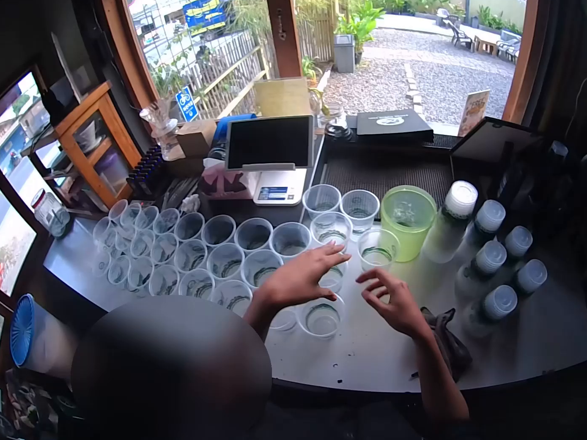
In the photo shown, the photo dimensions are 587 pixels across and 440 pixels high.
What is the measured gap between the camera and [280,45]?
0.67 meters

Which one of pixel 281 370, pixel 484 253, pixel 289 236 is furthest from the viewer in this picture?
pixel 289 236

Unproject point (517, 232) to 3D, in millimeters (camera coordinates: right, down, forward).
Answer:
(476, 33, 404)

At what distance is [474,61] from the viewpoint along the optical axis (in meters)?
3.81

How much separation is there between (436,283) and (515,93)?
24.99 inches

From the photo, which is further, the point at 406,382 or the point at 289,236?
the point at 289,236

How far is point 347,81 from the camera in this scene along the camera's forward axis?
3.53 metres

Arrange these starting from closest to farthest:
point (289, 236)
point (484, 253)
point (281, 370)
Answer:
point (484, 253), point (281, 370), point (289, 236)

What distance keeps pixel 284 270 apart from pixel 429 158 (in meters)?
0.64

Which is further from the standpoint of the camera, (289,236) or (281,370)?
(289,236)

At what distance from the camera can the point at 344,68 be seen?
3.73 m

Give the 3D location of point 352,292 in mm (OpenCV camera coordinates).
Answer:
(125, 158, 540)

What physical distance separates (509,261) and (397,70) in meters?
4.28

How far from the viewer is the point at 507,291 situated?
345 millimetres

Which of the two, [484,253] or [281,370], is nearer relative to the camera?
[484,253]

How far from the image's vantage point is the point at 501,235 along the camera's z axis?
550 millimetres

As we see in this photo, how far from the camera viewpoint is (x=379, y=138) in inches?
31.07

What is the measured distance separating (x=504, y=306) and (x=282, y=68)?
2.869 feet

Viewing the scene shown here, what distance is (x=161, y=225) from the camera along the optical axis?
699mm

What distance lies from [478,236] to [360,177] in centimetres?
39.7

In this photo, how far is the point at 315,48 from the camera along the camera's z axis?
3.58 meters

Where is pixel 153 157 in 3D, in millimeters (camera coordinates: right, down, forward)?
(-551, -234, 888)

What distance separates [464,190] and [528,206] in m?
0.29
